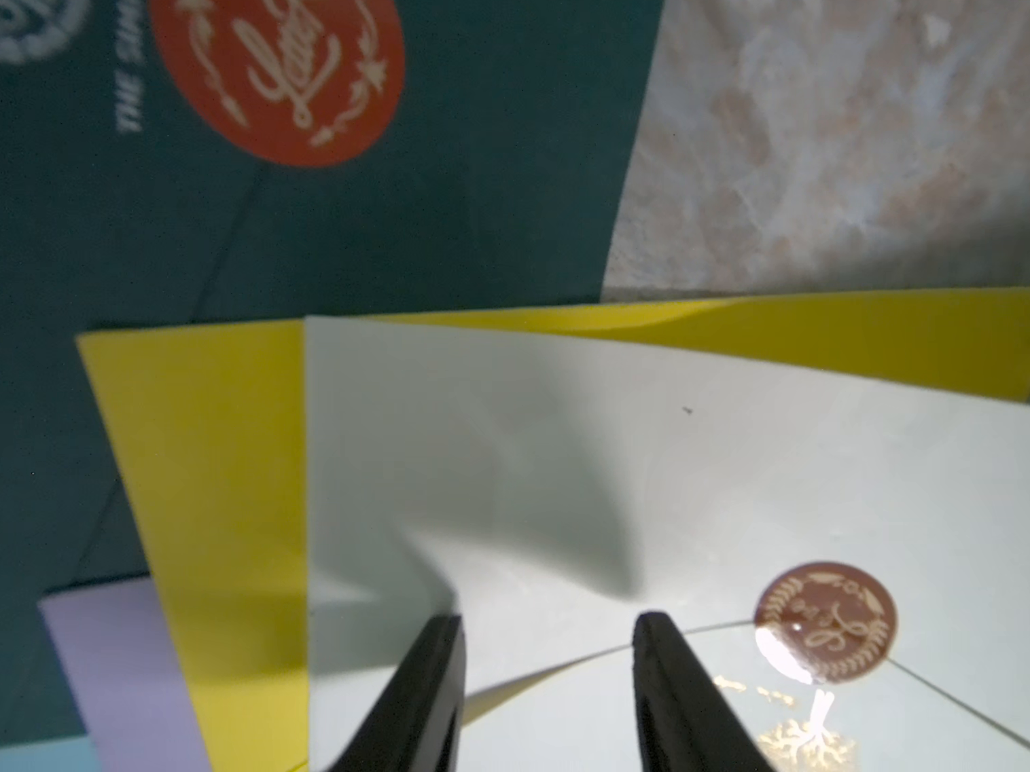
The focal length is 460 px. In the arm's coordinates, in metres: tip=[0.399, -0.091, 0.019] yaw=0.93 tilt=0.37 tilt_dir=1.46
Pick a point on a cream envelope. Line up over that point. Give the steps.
Cream envelope: at (554, 485)
Where the gripper would land: (532, 587)
Offset right in the image ≈ 0.005 m
Offset up in the image ≈ 0.023 m
Image right, in the arm's axes = (cos(yaw), sin(yaw)) = (cos(0.93), sin(0.93)) = (0.598, 0.802)
Image up, in the arm's axes = (-sin(yaw), cos(yaw)) = (-0.802, 0.598)
Move = offset right × image right + offset up × image up = 0.005 × (0.598, 0.802) + 0.023 × (-0.802, 0.598) = (-0.015, 0.018) m
Goal = tip + move = (0.399, -0.091) + (-0.015, 0.018) = (0.384, -0.073) m
Distance to move = √((-0.015)² + 0.018²) = 0.023 m
Already lined up (within 0.02 m)? 0.023 ≥ 0.02, so no
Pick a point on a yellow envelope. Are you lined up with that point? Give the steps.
Yellow envelope: at (197, 391)
Where the gripper would land: (532, 587)
Offset right in the image ≈ -0.059 m
Offset up in the image ≈ 0.049 m
Image right, in the arm's axes = (cos(yaw), sin(yaw)) = (cos(0.93), sin(0.93)) = (0.598, 0.802)
Image up, in the arm's axes = (-sin(yaw), cos(yaw)) = (-0.802, 0.598)
Move = offset right × image right + offset up × image up = -0.059 × (0.598, 0.802) + 0.049 × (-0.802, 0.598) = (-0.075, -0.018) m
Goal = tip + move = (0.399, -0.091) + (-0.075, -0.018) = (0.324, -0.109) m
Distance to move = √((-0.075)² + (-0.018)²) = 0.077 m
Lined up (within 0.02 m)? 0.077 ≥ 0.02, so no
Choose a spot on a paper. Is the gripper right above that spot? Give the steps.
Paper: at (106, 623)
Where the gripper would land: (532, 587)
Offset right in the image ≈ -0.084 m
Offset up in the image ≈ 0.006 m, after correcting for the viewing angle (in raw pixels, the point is below the landing spot)
Image right, in the arm's axes = (cos(yaw), sin(yaw)) = (cos(0.93), sin(0.93)) = (0.598, 0.802)
Image up, in the arm's axes = (-sin(yaw), cos(yaw)) = (-0.802, 0.598)
Move = offset right × image right + offset up × image up = -0.084 × (0.598, 0.802) + 0.006 × (-0.802, 0.598) = (-0.055, -0.064) m
Goal = tip + move = (0.399, -0.091) + (-0.055, -0.064) = (0.344, -0.155) m
Distance to move = √((-0.055)² + (-0.064)²) = 0.084 m
Lined up (within 0.02 m)? 0.084 ≥ 0.02, so no
